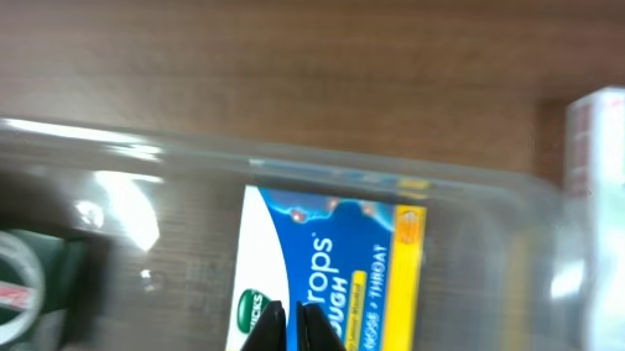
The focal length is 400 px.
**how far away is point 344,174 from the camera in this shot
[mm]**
about 218 millimetres

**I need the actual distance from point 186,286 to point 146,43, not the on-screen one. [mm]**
about 142 millimetres

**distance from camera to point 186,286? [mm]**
about 216 millimetres

